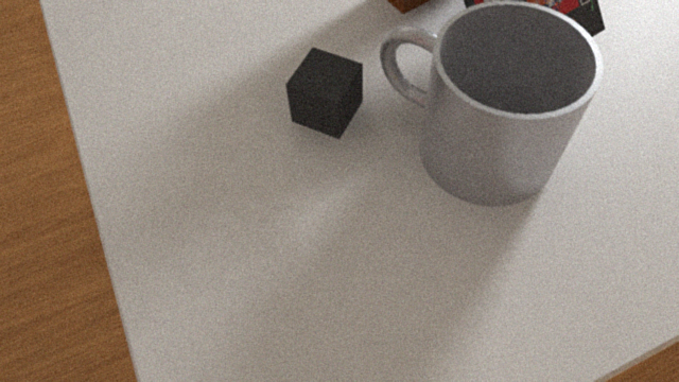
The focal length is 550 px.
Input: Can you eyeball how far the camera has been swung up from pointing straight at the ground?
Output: 32°
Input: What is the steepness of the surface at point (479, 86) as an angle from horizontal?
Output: 90°
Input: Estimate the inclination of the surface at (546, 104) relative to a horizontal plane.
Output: 90°
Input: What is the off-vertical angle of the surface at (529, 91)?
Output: 0°
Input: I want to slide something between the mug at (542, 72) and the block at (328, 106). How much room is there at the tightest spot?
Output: 0.011 metres
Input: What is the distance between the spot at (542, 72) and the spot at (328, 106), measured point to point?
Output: 0.127 metres
